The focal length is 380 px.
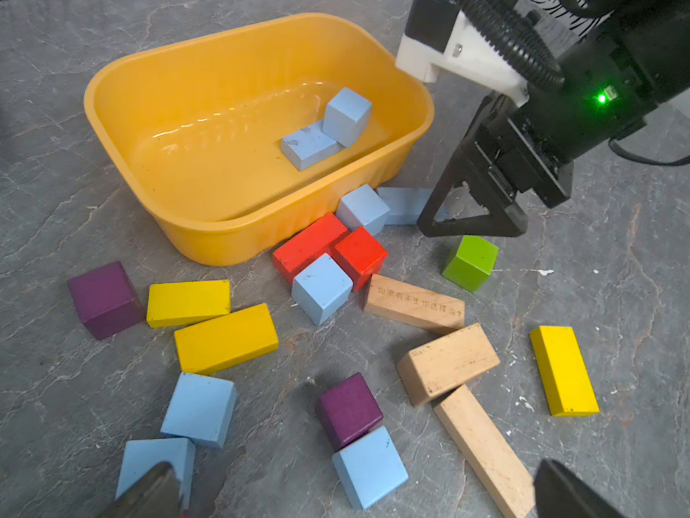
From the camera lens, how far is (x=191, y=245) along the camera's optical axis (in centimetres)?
24.4

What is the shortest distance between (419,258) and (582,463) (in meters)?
0.178

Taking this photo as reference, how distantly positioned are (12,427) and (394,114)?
1.155 feet

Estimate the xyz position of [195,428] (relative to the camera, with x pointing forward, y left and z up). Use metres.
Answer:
(0.206, 0.079, -0.084)

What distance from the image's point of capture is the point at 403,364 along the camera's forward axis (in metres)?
0.258

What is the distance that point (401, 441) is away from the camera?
249 mm

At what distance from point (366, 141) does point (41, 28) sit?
0.328m

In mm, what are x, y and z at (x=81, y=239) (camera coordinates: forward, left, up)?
(277, 187, 13)

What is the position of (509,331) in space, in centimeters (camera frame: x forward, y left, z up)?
(30.3, -13.2, -5.5)

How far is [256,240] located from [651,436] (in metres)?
0.322

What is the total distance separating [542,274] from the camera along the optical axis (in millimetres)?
339

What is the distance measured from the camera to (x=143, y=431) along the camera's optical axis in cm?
22.7

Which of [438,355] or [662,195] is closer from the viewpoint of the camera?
[438,355]

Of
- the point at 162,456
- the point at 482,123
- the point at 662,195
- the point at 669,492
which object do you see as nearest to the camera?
the point at 162,456

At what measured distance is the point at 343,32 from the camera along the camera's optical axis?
14.26 inches

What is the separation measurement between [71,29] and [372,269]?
0.375m

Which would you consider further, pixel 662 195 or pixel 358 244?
pixel 662 195

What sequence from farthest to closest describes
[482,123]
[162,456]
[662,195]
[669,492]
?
[662,195] > [669,492] > [482,123] > [162,456]

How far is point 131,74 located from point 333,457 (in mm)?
284

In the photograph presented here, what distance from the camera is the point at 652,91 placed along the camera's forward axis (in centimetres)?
19.7

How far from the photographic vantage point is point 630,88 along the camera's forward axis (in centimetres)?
19.8

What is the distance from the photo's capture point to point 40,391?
8.96 inches

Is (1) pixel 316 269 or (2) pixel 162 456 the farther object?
(1) pixel 316 269
